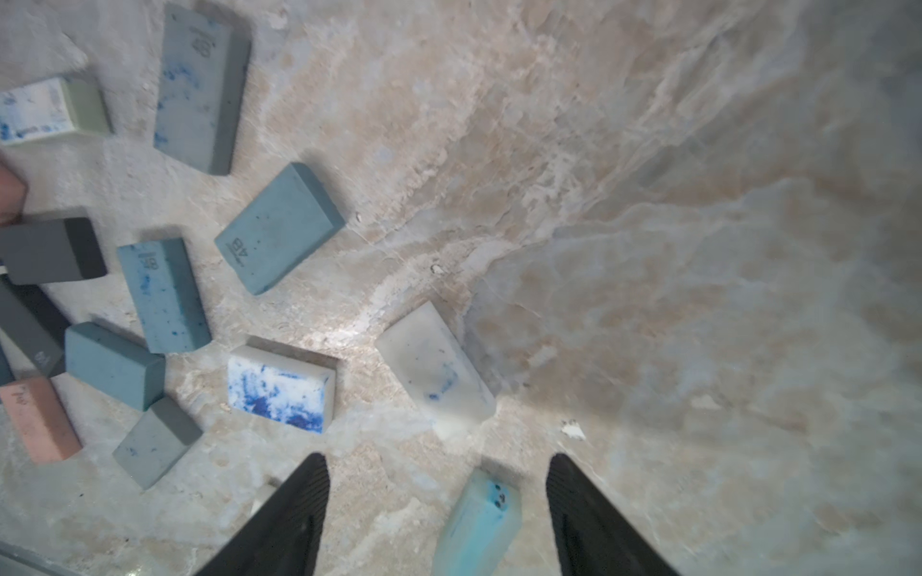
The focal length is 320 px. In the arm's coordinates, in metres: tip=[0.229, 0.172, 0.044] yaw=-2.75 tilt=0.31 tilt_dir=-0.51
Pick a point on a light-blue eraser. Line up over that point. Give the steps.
Light-blue eraser: at (479, 523)
Going straight down, the gripper lands at: (455, 422)
Error right in the image: about 0.009 m
Error up in the image: about -0.037 m
Image right, in the arm's axes = (cos(yaw), sin(yaw)) = (cos(-2.75), sin(-2.75)) = (-0.924, -0.382)
Image up, in the arm's axes = (-sin(yaw), cos(yaw)) = (0.382, -0.924)
Move = error right * image right + error up * image up = 0.009 * (-0.924, -0.382) + (-0.037) * (0.382, -0.924) = (-0.022, 0.031) m
Target = tip + move = (0.229, 0.172) + (-0.022, 0.031) = (0.207, 0.203) m
Length of the move = sqrt((-0.022)^2 + 0.031^2) = 0.038 m
Lined up to begin with (within 0.02 m)? 0.038 >= 0.02, so no
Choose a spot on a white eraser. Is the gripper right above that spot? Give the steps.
White eraser: at (433, 368)
Going straight down, the gripper lands at: (455, 422)
Error right in the image: about -0.008 m
Error up in the image: about 0.020 m
Image right, in the arm's axes = (cos(yaw), sin(yaw)) = (cos(-2.75), sin(-2.75)) = (-0.924, -0.382)
Image up, in the arm's axes = (-sin(yaw), cos(yaw)) = (0.382, -0.924)
Move = error right * image right + error up * image up = -0.008 * (-0.924, -0.382) + 0.020 * (0.382, -0.924) = (0.015, -0.015) m
Target = tip + move = (0.229, 0.172) + (0.015, -0.015) = (0.244, 0.157) m
Length of the move = sqrt(0.015^2 + (-0.015)^2) = 0.021 m
Lined up (within 0.02 m)? 0.021 >= 0.02, so no
